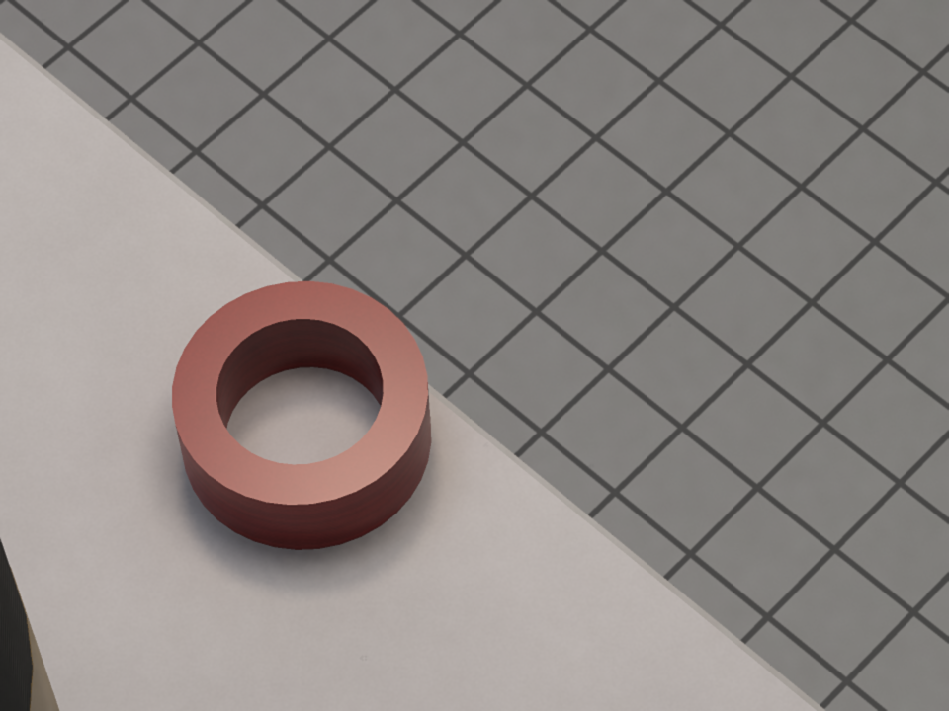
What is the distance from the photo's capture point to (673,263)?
5.241 feet

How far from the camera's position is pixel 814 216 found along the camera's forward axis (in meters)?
1.609

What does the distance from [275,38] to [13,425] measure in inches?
42.01

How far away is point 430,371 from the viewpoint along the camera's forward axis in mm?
1569

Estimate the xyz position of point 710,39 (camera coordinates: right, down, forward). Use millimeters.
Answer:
(125, -167, 1666)

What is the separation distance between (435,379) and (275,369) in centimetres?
94.2

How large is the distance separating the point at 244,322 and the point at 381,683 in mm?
75

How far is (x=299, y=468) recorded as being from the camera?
594 mm

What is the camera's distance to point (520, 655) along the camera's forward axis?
595mm

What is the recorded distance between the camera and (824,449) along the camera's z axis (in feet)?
5.058

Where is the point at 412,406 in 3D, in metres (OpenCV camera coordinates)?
(-0.012, 0.010, 0.600)

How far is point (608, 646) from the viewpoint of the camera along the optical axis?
595 mm

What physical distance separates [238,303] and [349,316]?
2.2 centimetres

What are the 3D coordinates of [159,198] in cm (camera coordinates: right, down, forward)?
(-6.5, -3.2, 64.8)

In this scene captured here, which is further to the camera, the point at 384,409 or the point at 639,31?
the point at 639,31

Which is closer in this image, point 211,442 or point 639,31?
point 211,442

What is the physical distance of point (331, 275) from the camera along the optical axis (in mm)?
1598

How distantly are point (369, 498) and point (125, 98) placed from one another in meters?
1.084

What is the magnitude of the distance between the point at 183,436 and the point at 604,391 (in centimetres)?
97.0

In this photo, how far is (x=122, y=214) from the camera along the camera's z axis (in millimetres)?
646
